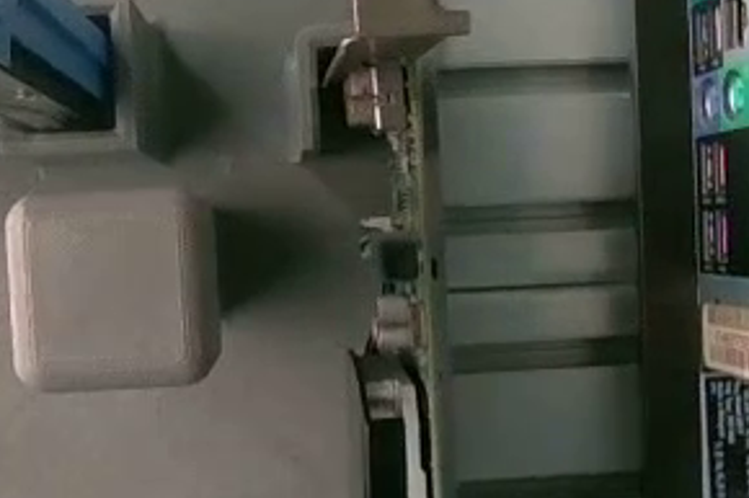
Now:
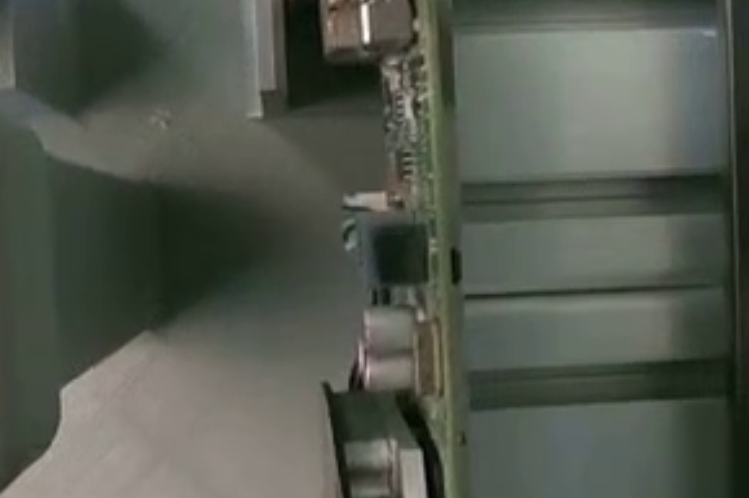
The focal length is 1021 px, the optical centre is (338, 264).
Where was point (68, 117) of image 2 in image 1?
[162, 164]
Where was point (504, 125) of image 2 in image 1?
[477, 164]
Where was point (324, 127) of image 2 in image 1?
[344, 167]
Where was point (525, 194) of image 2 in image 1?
[492, 215]
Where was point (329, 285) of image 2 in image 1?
[348, 279]
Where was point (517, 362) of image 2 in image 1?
[487, 338]
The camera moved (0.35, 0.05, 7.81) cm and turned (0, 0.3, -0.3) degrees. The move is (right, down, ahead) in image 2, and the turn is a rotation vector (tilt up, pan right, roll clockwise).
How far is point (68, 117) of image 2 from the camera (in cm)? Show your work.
Same point in image 1: (162, 164)
Lens distortion: small
Without the rotation = (162, 164) rotated by (0, -0.3, 0.3) degrees = (157, 163)
Parallax in x = 157 − 68 = 89 px
Pixels from centre = 157 − 338 = -181 px
Depth = (focal length × move right − pixels from centre × move ahead) / parallax = (1021 × 0.35 − (-181) × 7.81) / 89 = (357.35 − (-1413.61)) / 89 = 1770.96 / 89 = 19.9 cm
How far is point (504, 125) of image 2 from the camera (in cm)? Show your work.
Same point in image 1: (477, 164)
Lens distortion: small
Without the rotation = (477, 164) rotated by (0, -0.3, 0.3) degrees = (472, 165)
Parallax in y = 165 − 125 = 40 px
Pixels from centre = 165 − 264 = -99 px
Depth = (focal length × move down − pixels from centre × move ahead) / parallax = (1021 × 0.05 − (-99) × 7.81) / 40 = (51.05 − (-773.19)) / 40 = 824.24 / 40 = 20.6 cm
